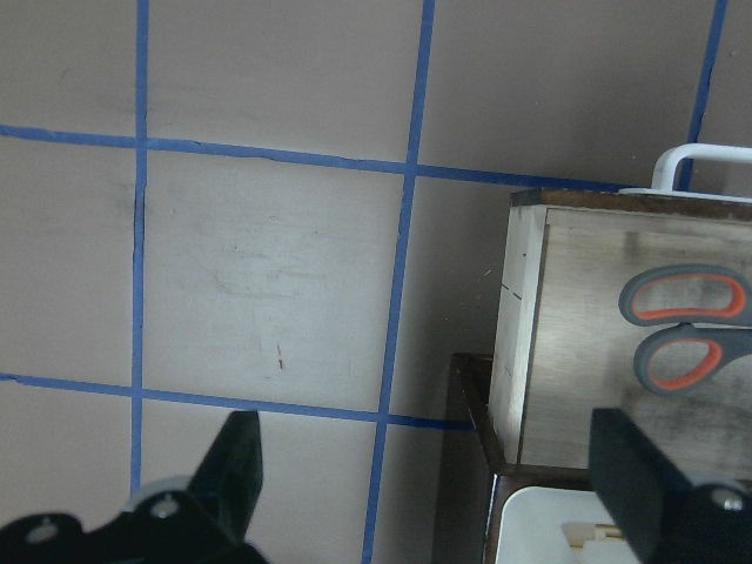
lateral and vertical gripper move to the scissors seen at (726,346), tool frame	0.219 meters to the right, 0.051 meters down
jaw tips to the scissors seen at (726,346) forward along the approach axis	0.217 meters
